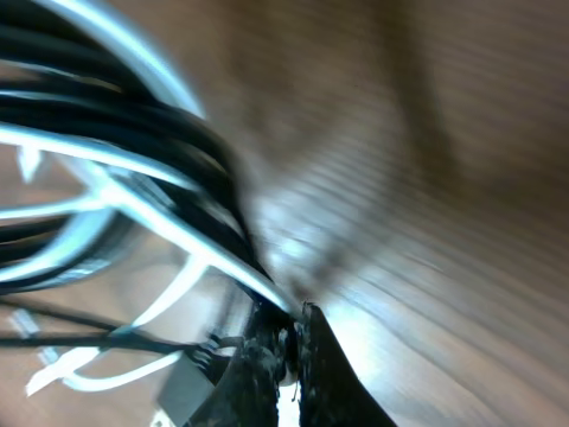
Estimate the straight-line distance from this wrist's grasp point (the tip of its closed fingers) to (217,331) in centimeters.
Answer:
8.8

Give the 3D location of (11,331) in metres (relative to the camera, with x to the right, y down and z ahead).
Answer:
(-0.169, 0.073, 0.234)

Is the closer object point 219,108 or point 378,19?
point 378,19

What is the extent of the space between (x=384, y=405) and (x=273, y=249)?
7.4 centimetres

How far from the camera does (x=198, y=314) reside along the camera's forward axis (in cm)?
17.8

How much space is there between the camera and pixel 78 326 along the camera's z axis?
20.9cm

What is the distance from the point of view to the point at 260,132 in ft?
0.50

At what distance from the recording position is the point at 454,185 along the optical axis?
131 mm

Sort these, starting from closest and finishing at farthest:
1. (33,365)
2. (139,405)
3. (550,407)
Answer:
(550,407)
(139,405)
(33,365)

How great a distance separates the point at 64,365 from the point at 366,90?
8.78 inches

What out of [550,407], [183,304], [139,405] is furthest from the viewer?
[139,405]

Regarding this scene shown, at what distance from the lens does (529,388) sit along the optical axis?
5.15 inches

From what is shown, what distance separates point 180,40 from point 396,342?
14.9 cm

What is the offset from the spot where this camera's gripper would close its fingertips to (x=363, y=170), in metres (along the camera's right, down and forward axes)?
(0.030, -0.050, 0.046)

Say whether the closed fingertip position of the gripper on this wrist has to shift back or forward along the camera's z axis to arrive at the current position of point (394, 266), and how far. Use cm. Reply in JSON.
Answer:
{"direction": "forward", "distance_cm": 4.6}

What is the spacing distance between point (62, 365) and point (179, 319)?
9.8 centimetres

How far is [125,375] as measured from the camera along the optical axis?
20.4 cm

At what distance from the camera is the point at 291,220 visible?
0.502ft

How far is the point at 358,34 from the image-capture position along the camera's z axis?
0.444 feet

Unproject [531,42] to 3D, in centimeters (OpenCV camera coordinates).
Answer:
(7.6, -5.3, 11.8)

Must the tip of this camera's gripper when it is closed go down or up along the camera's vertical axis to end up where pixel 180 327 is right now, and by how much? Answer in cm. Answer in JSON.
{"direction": "down", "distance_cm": 2.0}

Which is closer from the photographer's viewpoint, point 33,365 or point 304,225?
point 304,225

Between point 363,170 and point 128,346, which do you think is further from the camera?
point 128,346

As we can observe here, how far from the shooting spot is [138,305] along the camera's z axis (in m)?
0.19

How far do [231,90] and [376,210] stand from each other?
0.07 m

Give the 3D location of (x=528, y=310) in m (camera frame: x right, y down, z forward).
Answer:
(0.081, 0.032, 0.128)
